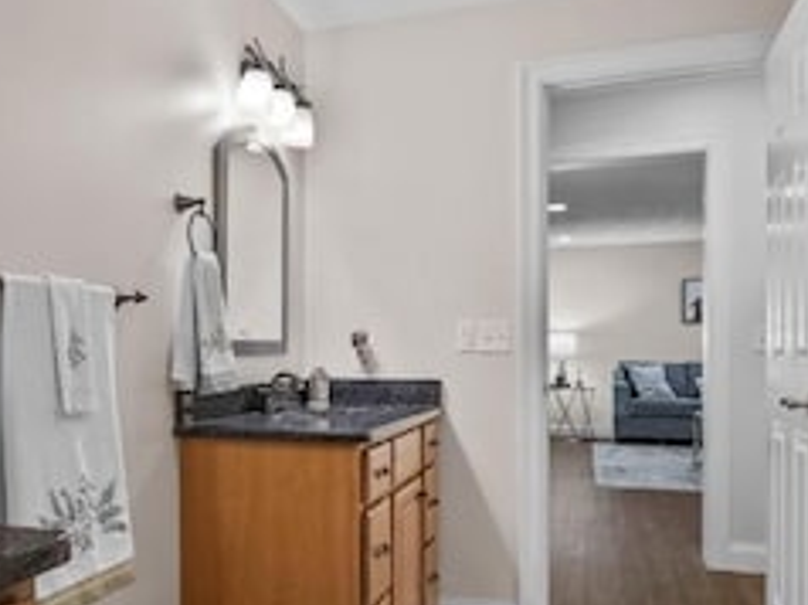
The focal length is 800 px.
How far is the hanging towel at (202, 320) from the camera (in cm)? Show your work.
Endpoints: (203, 250), (202, 390)
Physical size ≈ 38.6 cm
Size in pixels = √((203 − 202)² + (390 − 250)²) = 140 px
Distance from the camera = focal length × physical size ÷ size in pixels = 800 × 38.6 ÷ 140 = 220.6 cm
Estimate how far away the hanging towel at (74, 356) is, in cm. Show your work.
Endpoints: (67, 278), (79, 418)
Physical size ≈ 28.1 cm
Size in pixels = √((79 − 67)² + (418 − 278)²) = 141 px
Distance from the camera = focal length × physical size ÷ size in pixels = 800 × 28.1 ÷ 141 = 159.4 cm
